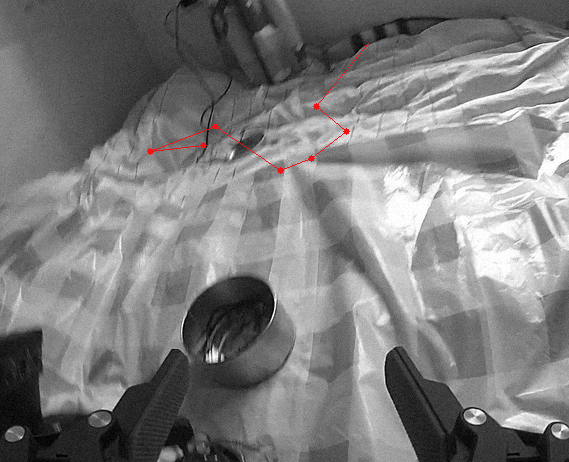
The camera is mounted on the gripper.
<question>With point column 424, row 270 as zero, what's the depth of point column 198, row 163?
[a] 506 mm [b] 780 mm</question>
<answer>[a] 506 mm</answer>
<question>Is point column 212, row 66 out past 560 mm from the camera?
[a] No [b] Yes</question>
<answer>[b] Yes</answer>
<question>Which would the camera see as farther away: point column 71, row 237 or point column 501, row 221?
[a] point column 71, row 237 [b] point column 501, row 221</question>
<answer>[a] point column 71, row 237</answer>
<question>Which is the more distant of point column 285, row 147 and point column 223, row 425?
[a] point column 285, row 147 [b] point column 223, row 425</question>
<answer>[a] point column 285, row 147</answer>
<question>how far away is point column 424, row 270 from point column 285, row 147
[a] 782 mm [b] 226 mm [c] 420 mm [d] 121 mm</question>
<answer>[c] 420 mm</answer>
